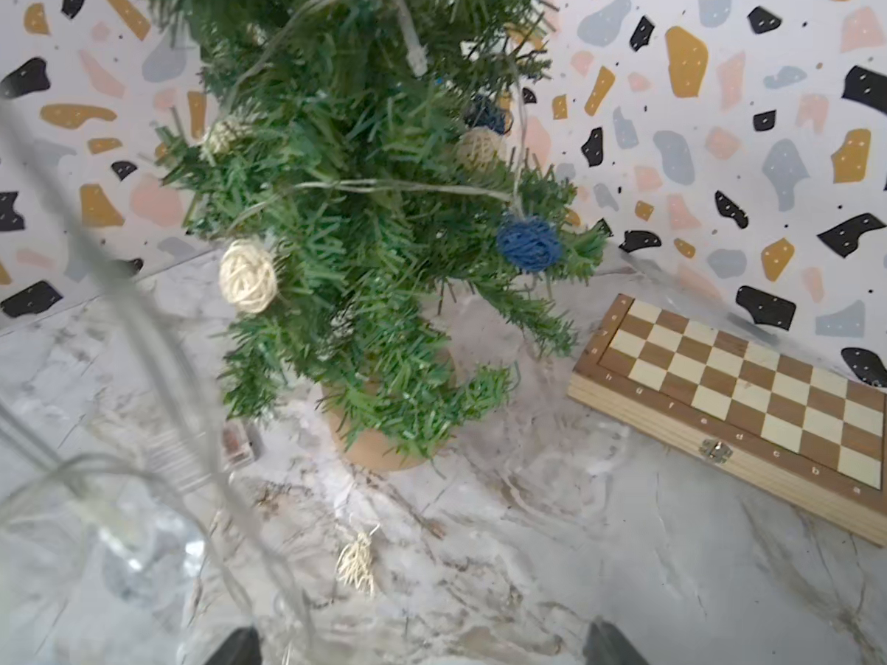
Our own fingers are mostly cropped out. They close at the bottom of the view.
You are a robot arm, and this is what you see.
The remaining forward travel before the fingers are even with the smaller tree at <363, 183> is 6.1 inches.
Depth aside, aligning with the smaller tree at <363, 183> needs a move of 1.1 inches to the left and 2.4 inches up.
